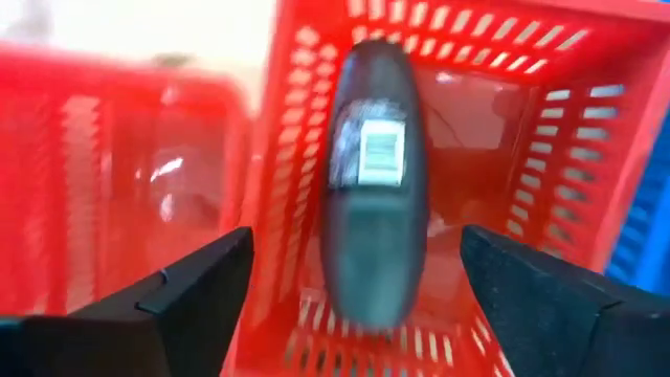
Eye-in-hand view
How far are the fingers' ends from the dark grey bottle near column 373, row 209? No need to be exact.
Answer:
0.02 metres
